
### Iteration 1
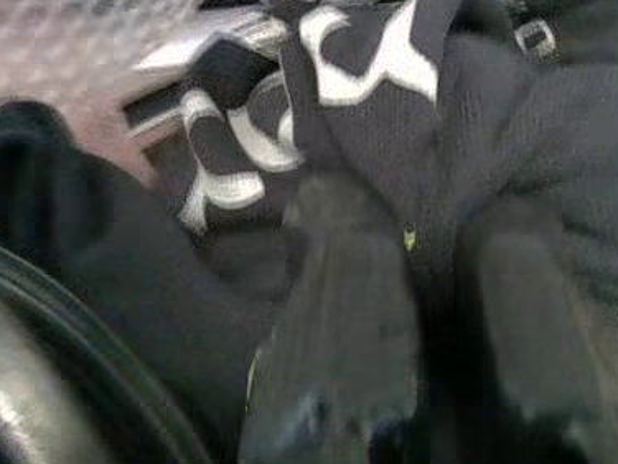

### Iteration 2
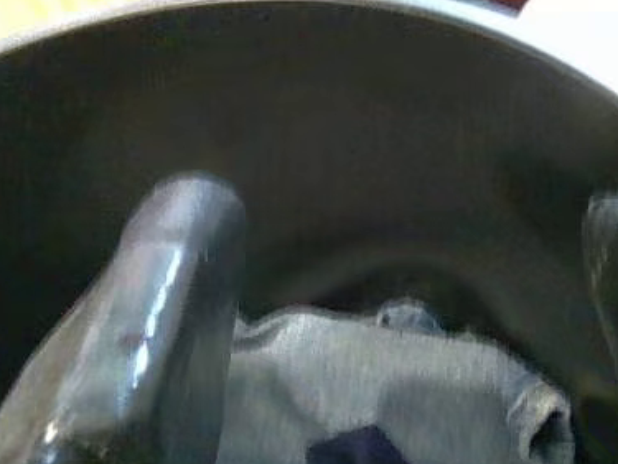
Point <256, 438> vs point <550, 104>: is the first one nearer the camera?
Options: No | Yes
No
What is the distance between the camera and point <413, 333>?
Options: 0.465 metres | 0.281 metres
0.281 metres
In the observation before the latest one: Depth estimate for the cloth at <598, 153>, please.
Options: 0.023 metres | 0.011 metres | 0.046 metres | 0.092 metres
0.092 metres
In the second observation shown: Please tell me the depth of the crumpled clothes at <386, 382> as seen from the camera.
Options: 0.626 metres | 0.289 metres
0.289 metres
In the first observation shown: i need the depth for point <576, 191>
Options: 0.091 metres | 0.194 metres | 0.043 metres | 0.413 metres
0.091 metres
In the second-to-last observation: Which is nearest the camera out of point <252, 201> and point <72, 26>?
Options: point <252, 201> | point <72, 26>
point <252, 201>
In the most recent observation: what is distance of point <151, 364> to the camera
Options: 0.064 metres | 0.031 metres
0.064 metres
